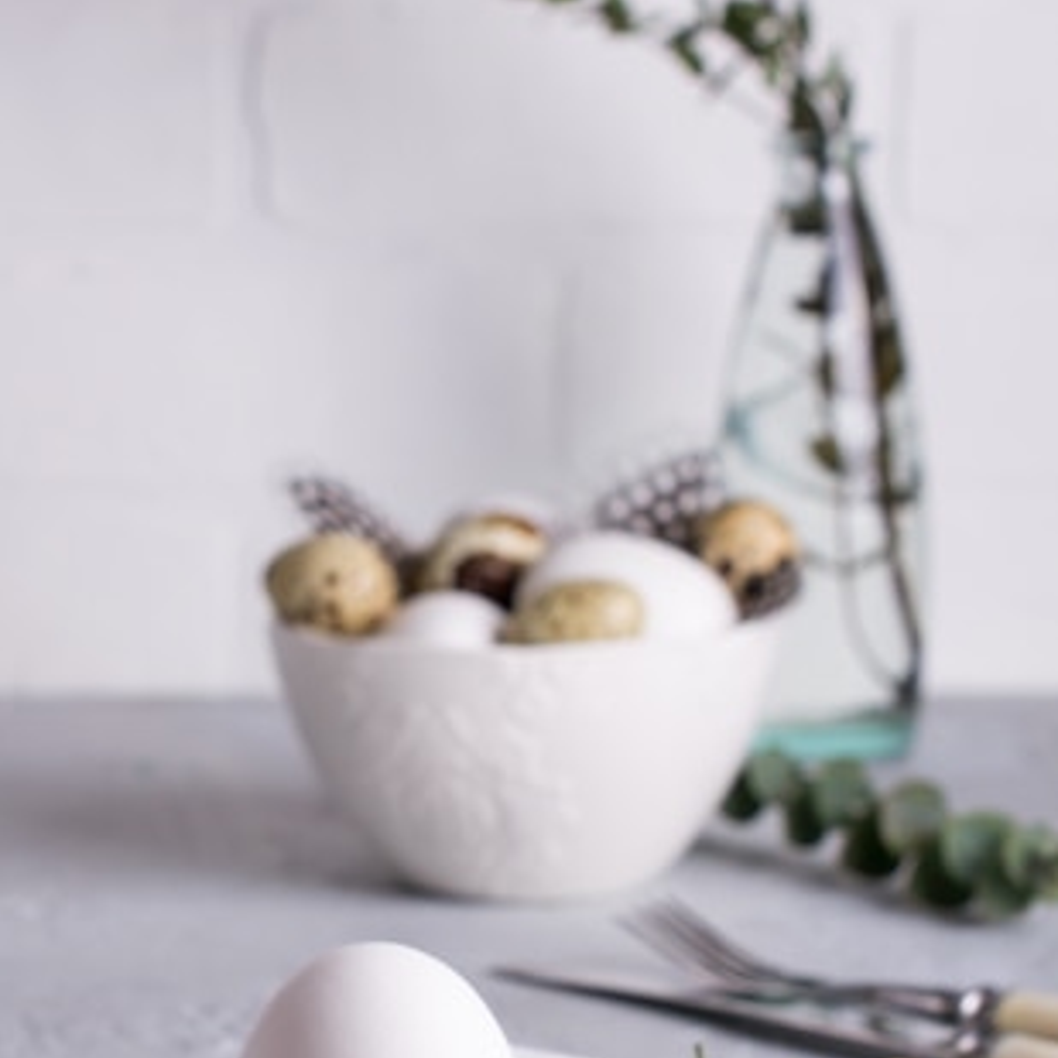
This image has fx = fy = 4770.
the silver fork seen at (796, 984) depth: 96.4 centimeters
